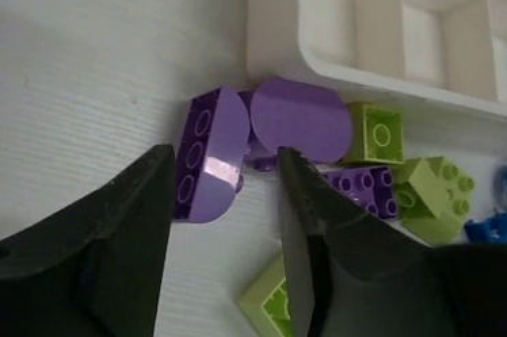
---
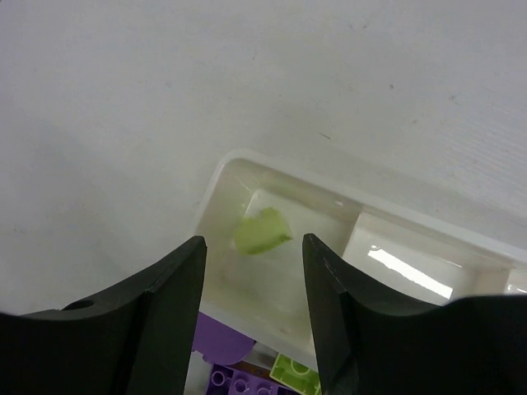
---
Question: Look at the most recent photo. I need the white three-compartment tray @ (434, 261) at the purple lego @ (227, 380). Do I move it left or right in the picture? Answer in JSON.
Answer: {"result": "left"}

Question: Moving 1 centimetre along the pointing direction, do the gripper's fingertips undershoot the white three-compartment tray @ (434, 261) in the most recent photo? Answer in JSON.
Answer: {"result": true}

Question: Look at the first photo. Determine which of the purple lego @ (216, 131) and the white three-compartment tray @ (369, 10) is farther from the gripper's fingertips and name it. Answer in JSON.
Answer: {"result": "white three-compartment tray"}

